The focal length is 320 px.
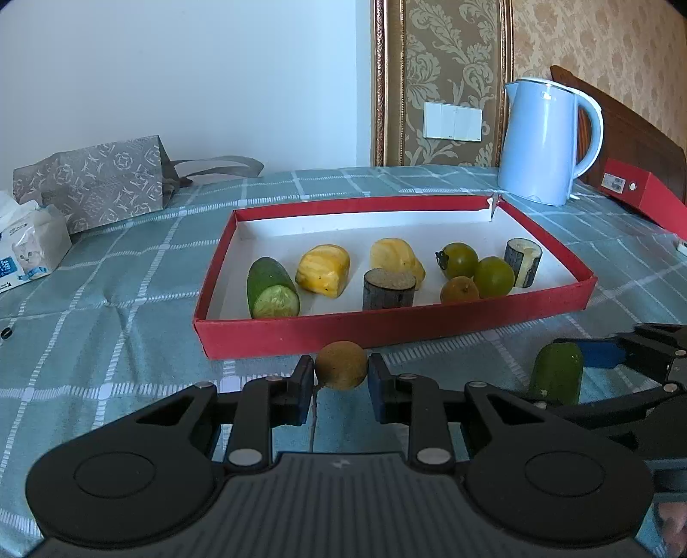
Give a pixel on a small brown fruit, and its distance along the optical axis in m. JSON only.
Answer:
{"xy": [341, 365], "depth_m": 0.144}

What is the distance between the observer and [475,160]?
0.76m

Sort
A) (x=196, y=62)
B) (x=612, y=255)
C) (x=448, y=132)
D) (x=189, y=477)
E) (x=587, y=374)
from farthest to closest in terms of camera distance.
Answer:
(x=448, y=132), (x=196, y=62), (x=612, y=255), (x=587, y=374), (x=189, y=477)

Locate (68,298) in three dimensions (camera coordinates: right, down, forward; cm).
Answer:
(-28.6, 1.2, 24.8)

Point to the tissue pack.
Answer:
[30, 251]

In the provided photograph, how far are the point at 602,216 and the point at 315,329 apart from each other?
0.63 metres

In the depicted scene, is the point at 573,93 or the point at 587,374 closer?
the point at 587,374

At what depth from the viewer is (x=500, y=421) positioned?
0.07 m

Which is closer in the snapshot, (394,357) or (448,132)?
(394,357)

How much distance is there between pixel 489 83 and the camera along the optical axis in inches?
25.60

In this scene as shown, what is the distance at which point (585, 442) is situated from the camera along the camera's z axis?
5.2 cm

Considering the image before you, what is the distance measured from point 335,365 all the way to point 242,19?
2.548 ft

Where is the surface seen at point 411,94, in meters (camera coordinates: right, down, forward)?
(0.164, -0.443, 0.633)

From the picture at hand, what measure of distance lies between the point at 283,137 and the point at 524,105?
53.6 centimetres

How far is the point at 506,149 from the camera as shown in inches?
20.36

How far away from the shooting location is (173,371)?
18.6 cm

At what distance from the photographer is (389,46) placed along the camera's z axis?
0.55 metres

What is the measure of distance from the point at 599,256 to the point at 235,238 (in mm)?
455

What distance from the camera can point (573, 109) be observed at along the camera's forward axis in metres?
0.41
